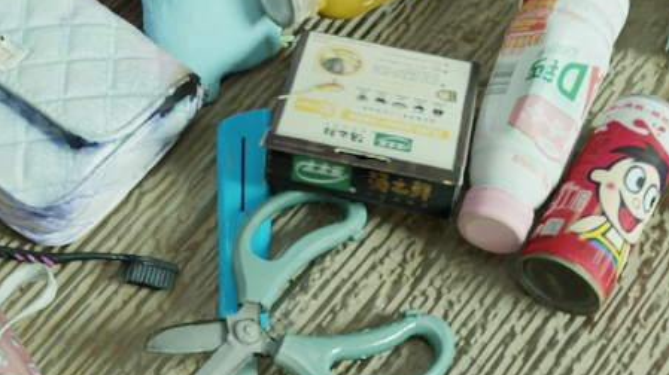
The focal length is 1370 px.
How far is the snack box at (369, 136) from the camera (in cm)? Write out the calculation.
Edge pixels: (272, 108), (471, 140)
True span: about 11.7 cm
Span in the image = sqrt((471 - 272)^2 + (140 - 108)^2) = 202 px
Distance from the camera = focal length * true span / span in the image = 1370 * 11.7 / 202 = 79.4 cm
